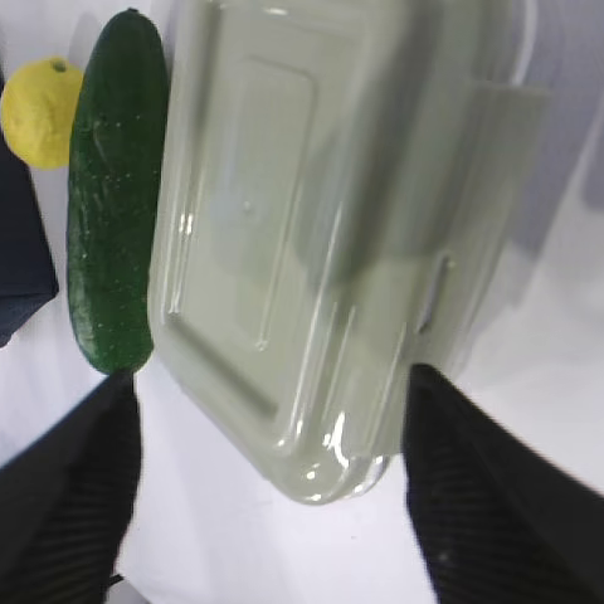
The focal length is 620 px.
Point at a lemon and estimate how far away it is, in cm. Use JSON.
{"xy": [39, 95], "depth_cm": 32.2}
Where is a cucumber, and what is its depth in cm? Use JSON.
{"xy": [121, 118], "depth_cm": 27.0}
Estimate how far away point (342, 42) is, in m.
0.127
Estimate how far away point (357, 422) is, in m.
0.142
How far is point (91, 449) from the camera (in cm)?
8.8
